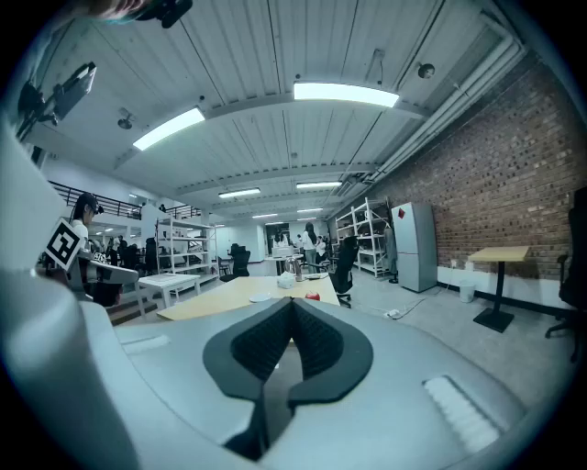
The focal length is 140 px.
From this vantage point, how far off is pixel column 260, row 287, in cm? approx. 106.4 centimeters
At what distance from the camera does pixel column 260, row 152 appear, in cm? approx. 249.0 centimeters
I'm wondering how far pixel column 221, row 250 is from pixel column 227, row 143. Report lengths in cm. approx. 408.3 centimeters
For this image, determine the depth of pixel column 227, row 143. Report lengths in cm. approx. 205.7 centimeters
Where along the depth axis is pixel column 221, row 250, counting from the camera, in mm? approx. 4998 millimeters
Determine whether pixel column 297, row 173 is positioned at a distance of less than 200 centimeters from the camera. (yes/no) no
